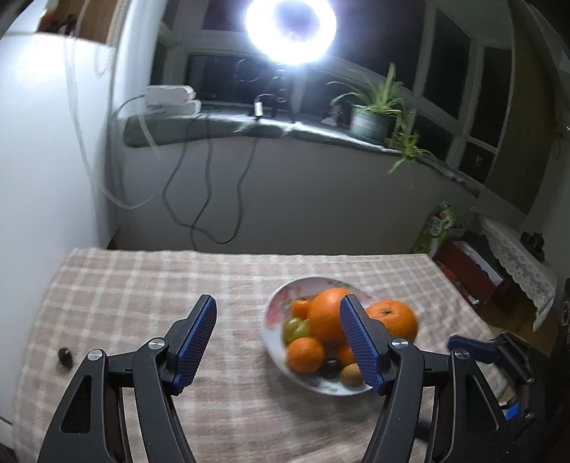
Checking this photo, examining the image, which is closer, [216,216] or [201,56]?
[216,216]

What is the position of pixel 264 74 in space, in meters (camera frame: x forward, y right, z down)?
(1.089, -0.114, -0.910)

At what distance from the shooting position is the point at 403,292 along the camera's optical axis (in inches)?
15.03

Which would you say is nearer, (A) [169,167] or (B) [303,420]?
(B) [303,420]

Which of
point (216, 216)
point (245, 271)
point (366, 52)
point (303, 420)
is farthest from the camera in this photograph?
point (366, 52)

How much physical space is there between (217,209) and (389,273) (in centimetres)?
46.1

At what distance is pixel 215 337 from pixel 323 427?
0.540 feet

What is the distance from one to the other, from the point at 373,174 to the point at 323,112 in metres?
0.770

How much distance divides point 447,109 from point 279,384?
7.148 ft

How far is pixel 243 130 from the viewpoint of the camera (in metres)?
0.511

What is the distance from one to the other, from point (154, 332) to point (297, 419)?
19.4 cm

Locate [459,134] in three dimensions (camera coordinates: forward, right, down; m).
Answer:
(1.500, 1.610, -0.906)

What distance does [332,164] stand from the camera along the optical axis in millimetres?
631

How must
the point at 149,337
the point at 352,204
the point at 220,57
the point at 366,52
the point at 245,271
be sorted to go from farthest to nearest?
the point at 366,52, the point at 220,57, the point at 352,204, the point at 245,271, the point at 149,337

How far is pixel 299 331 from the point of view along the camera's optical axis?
236 millimetres

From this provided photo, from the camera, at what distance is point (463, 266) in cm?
73.0

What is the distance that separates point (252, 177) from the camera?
59.1cm

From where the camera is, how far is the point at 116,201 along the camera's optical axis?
0.509 metres

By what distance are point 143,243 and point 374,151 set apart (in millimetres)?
760

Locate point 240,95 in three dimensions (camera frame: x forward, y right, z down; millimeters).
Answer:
(1136, -252, -793)

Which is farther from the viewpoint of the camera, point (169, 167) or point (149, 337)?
point (169, 167)

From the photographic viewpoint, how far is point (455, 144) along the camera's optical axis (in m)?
1.567

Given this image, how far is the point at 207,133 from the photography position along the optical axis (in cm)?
49.0
